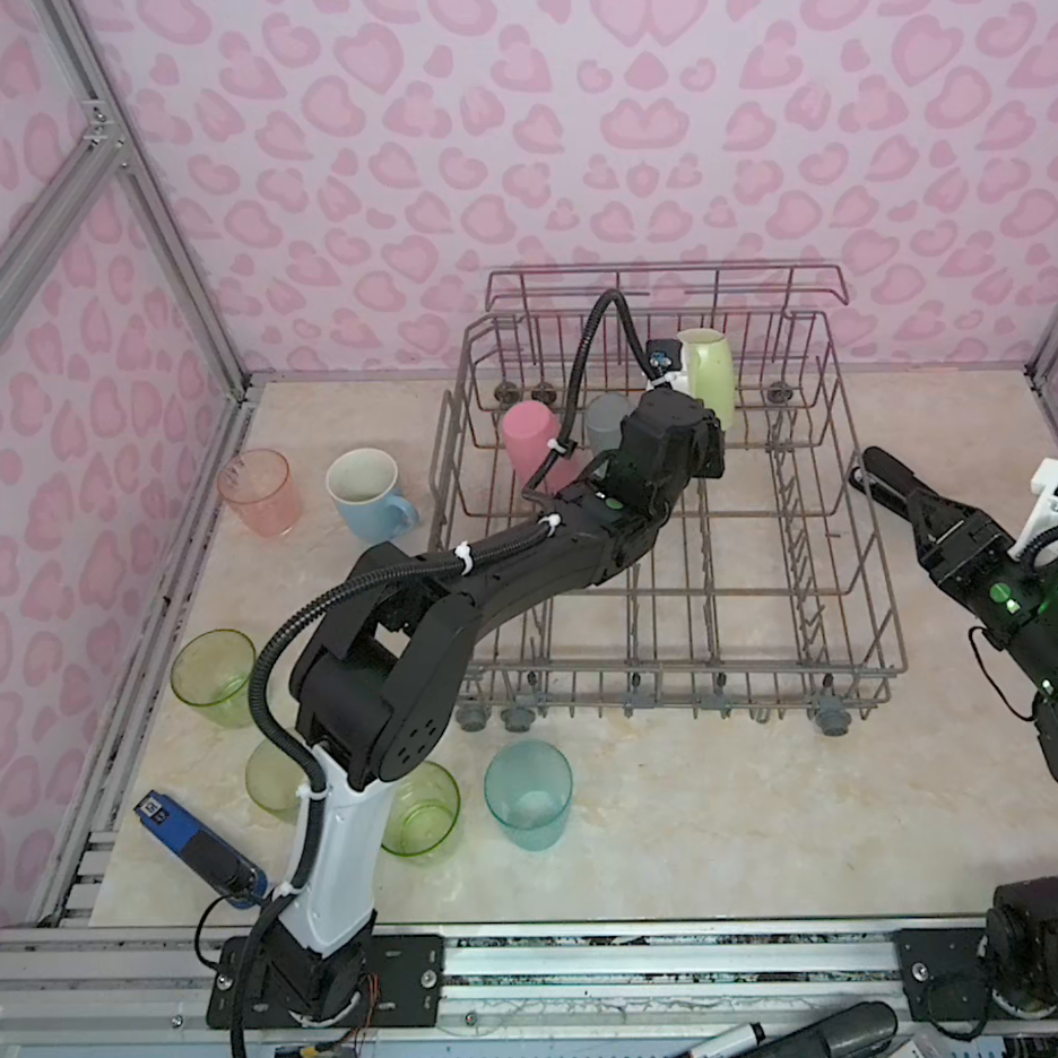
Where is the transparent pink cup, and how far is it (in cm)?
(271, 493), 99.1 cm
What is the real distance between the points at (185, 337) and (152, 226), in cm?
17.6
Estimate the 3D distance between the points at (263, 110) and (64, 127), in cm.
20.0
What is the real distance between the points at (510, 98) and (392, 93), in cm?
13.1
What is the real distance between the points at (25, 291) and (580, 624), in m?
0.65
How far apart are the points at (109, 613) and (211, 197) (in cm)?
50.9
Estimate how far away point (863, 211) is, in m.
1.07
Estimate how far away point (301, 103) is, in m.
0.95
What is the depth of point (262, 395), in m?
1.22
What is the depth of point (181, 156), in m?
1.00
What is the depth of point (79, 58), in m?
0.87
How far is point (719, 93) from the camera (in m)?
0.95
